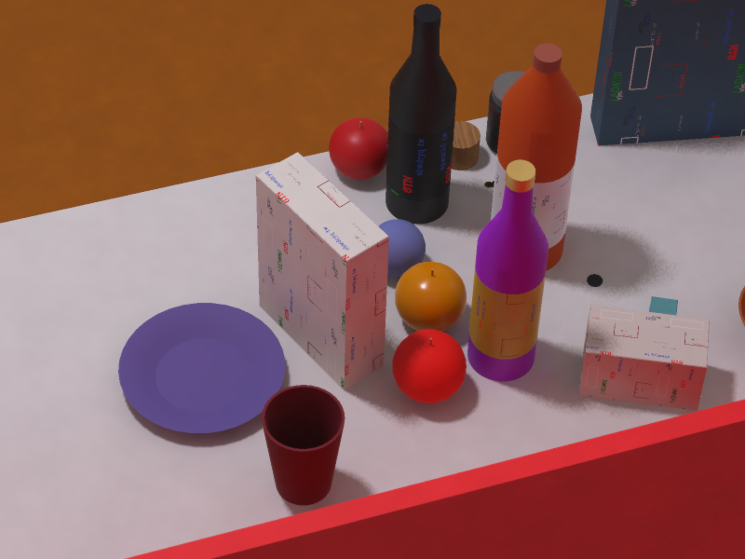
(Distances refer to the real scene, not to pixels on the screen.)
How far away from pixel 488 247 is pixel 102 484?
483 mm

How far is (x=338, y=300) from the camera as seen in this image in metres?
2.26

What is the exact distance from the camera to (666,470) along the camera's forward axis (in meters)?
1.77

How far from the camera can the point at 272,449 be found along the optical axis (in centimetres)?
218.9

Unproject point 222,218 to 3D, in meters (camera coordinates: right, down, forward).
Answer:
(-0.179, -0.072, 2.525)

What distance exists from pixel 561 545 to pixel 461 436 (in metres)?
0.52

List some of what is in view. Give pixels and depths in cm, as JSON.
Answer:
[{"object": "box", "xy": [321, 269], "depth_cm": 225.4}, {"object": "plate", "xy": [201, 367], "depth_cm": 237.2}]

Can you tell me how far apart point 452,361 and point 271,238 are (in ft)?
0.78

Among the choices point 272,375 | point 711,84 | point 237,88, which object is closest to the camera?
point 272,375

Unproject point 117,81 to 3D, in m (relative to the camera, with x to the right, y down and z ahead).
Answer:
(-0.462, -0.359, 3.855)

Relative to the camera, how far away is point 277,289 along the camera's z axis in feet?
7.78

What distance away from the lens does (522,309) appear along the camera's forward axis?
2283 mm

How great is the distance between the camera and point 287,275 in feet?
7.65

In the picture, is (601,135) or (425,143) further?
(601,135)

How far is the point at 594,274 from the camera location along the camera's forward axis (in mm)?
2477

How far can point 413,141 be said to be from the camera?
2.42 m

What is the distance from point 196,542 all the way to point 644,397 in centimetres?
81.8

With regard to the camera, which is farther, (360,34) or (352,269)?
(360,34)
